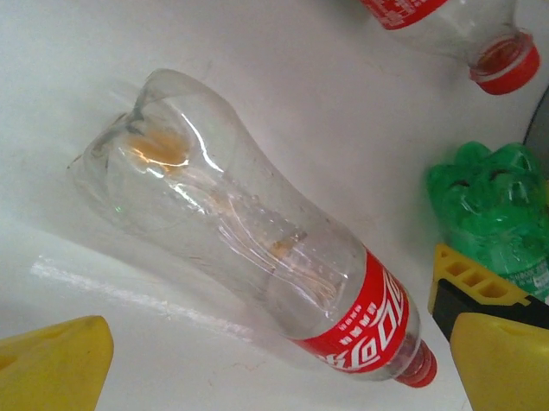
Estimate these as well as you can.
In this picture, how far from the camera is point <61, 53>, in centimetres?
Close to 12.9 cm.
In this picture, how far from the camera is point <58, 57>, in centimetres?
Close to 12.9 cm.
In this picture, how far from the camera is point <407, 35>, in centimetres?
Close to 16.2 cm.
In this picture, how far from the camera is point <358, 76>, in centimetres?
Close to 18.7 cm.
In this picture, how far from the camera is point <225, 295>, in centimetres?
Close to 18.8 cm.
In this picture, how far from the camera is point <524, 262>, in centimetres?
Close to 20.9 cm.
